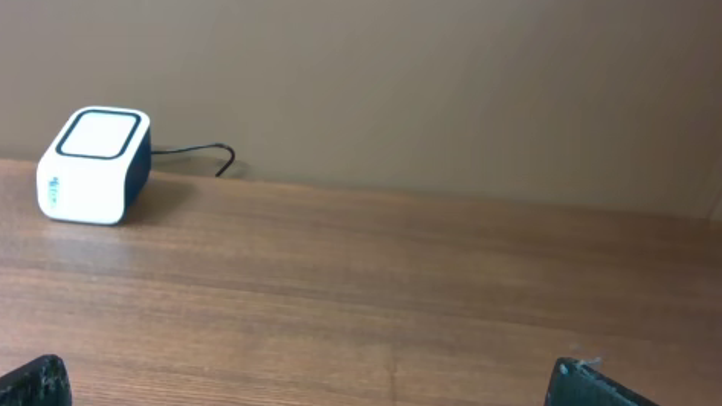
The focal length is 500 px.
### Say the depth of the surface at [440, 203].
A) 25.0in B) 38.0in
A

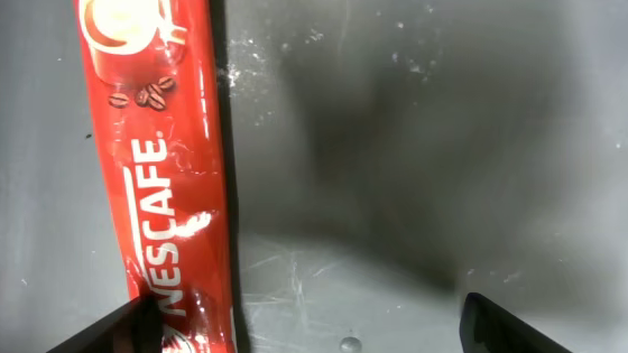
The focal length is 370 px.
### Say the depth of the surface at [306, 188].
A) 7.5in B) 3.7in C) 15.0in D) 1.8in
B

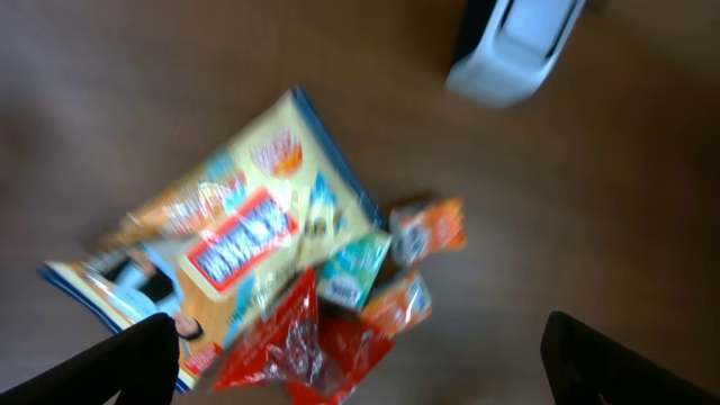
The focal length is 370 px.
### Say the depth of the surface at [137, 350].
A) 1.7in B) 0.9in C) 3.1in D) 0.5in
C

